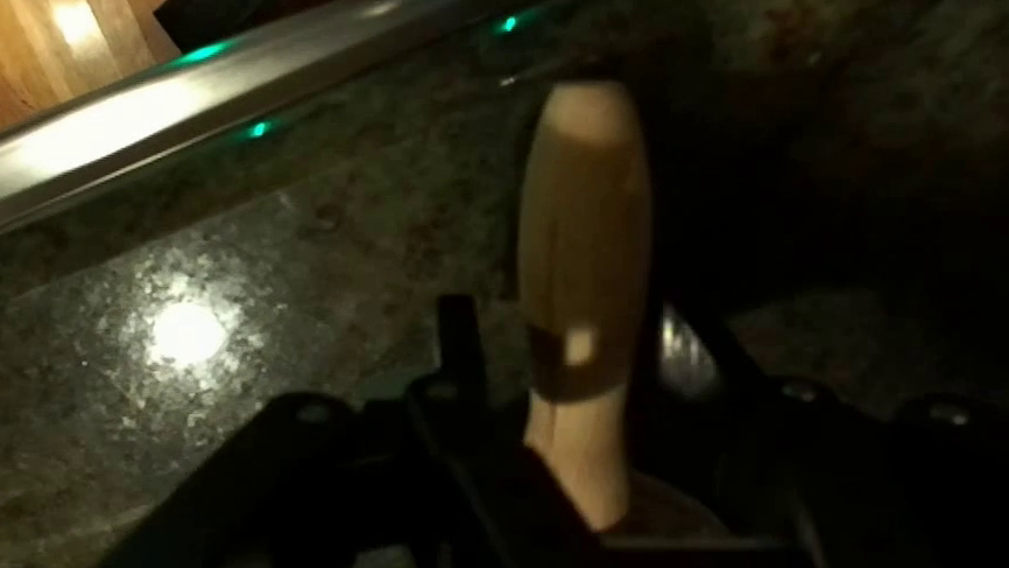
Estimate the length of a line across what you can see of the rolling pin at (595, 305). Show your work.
True size ≈ 2.3 cm
Edges: (521, 301), (642, 308)
Apparent size = √((642 - 521)² + (308 - 301)²) = 121 px
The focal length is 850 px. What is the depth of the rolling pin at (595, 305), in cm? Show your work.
Distance = focal length × true size / apparent size = 850 × 2.3 / 121 = 16.2 cm
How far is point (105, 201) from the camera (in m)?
0.204
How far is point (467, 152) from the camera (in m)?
0.187
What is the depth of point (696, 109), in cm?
17.8
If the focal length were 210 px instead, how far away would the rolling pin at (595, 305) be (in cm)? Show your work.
Distance = focal length × true size / apparent size = 210 × 2.3 / 121 = 4.0 cm
